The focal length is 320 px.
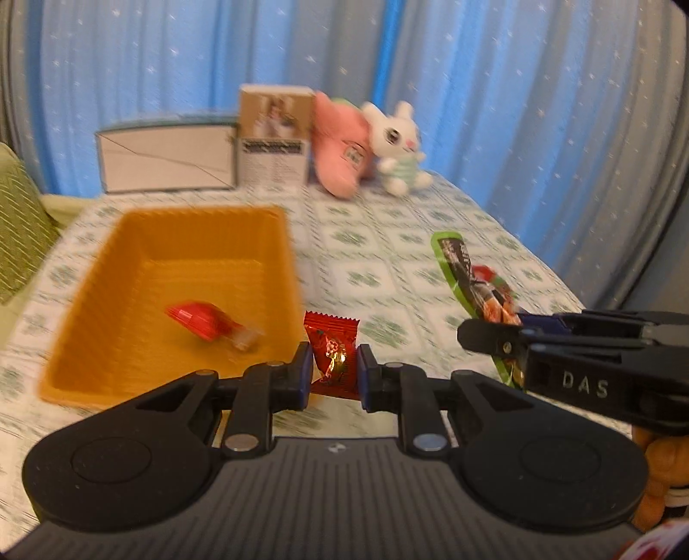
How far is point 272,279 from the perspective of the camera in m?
0.332

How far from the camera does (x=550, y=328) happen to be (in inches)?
5.99

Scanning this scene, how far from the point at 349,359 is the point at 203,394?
0.260 feet

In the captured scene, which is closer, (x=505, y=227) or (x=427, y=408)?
(x=427, y=408)

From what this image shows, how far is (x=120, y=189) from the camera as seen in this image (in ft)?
1.625

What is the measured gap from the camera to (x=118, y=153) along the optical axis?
458 mm

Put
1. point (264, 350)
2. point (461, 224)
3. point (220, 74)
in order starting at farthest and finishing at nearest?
point (220, 74)
point (461, 224)
point (264, 350)

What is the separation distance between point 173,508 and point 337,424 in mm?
226

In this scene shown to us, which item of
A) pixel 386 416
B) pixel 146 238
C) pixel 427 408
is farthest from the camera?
pixel 146 238

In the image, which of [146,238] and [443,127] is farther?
[443,127]

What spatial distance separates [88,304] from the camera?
22.6 cm

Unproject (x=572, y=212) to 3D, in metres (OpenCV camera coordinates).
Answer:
(0.850, -0.213, 0.911)

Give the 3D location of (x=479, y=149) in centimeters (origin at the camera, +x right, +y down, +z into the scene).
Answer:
(42.0, -35.8, 82.3)

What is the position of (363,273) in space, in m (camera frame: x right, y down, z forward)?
(0.035, 0.002, 0.412)

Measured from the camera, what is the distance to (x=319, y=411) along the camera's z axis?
25.2cm

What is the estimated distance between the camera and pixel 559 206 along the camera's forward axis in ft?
2.987

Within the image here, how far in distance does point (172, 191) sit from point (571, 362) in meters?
0.613

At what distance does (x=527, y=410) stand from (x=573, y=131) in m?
1.072

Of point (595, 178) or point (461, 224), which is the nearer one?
point (461, 224)

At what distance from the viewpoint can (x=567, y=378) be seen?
9.4 cm

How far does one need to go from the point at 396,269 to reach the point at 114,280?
1.138 feet

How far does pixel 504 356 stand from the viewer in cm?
14.8

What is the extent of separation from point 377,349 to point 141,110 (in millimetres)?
955
